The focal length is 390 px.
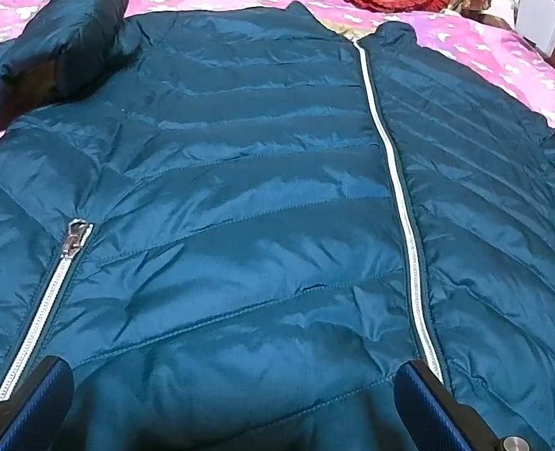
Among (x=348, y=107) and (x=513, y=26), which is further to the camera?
(x=513, y=26)

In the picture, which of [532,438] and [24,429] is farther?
[532,438]

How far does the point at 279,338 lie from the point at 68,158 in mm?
170

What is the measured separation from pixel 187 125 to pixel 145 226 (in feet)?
0.32

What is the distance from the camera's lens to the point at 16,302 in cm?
15.0

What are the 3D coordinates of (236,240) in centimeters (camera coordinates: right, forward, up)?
(-2.1, 19.5, -0.7)

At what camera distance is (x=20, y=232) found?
175mm

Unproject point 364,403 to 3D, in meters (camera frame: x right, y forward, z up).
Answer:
(0.035, 0.138, -0.068)

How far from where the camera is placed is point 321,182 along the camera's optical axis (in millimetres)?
233

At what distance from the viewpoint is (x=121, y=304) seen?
162 mm

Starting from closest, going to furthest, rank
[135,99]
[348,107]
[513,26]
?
1. [135,99]
2. [348,107]
3. [513,26]

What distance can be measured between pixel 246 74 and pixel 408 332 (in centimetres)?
26.3

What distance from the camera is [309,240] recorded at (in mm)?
201

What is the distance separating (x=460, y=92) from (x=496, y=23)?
2.650ft

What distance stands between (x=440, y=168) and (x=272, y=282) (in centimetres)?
17.5

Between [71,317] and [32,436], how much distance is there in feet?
0.29

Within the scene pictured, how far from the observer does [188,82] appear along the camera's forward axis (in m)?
0.31

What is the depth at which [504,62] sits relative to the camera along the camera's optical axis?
687mm

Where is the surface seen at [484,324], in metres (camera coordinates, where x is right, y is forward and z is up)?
(0.111, 0.180, -0.049)

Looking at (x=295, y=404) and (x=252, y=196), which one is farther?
(x=252, y=196)

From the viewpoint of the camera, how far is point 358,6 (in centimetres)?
85.6

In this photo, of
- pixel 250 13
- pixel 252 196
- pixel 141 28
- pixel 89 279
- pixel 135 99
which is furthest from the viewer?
pixel 250 13

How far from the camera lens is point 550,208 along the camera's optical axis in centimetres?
28.3
